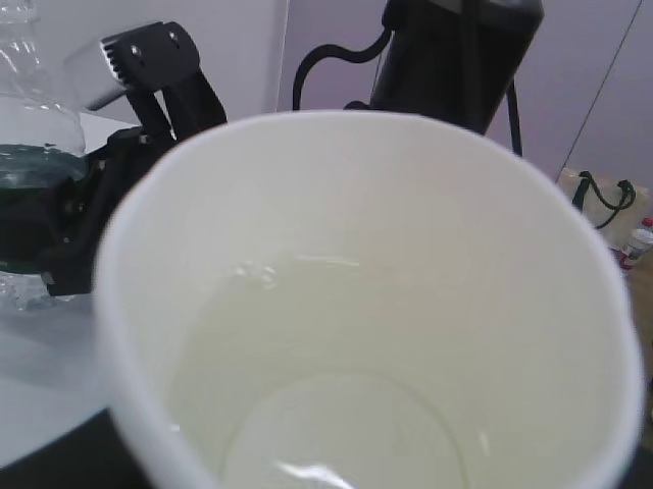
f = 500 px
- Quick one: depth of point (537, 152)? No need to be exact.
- approximately 1.88 metres
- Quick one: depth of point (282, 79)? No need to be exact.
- approximately 1.67 metres
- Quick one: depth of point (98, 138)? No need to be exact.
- approximately 0.46 metres
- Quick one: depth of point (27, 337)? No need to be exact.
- approximately 0.26 metres
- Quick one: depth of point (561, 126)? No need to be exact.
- approximately 1.82 metres
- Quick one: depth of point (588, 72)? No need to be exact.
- approximately 1.71 metres
